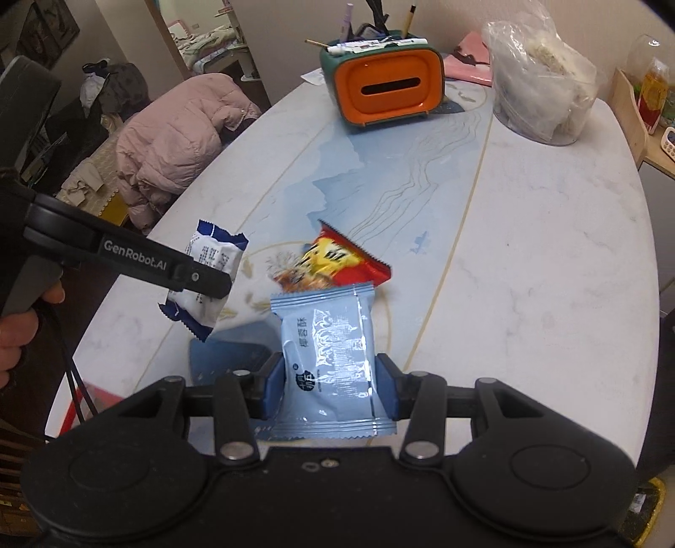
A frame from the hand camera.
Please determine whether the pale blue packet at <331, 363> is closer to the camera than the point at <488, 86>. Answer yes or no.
yes

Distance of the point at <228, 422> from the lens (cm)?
around 6.7 cm

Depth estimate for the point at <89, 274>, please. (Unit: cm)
around 156.3 cm

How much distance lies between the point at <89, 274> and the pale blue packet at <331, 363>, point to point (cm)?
around 210.3 cm

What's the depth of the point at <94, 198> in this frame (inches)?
around 52.7 in

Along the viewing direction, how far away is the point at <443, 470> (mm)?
around 52 mm

